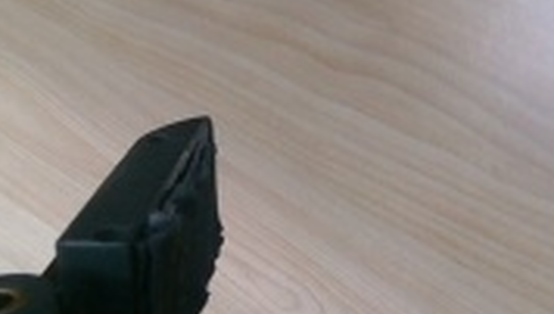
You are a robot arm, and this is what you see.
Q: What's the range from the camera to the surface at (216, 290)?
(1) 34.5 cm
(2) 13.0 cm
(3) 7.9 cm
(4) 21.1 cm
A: 1
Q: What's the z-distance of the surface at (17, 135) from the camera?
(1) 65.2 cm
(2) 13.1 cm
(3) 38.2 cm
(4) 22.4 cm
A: 3
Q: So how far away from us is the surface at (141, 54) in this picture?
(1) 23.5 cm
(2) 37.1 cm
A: 2
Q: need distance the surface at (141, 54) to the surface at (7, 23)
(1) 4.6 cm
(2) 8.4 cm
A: 2
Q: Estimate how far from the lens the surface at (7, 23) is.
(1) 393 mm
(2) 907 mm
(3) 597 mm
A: 1
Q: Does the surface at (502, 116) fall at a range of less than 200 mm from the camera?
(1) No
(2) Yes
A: 1
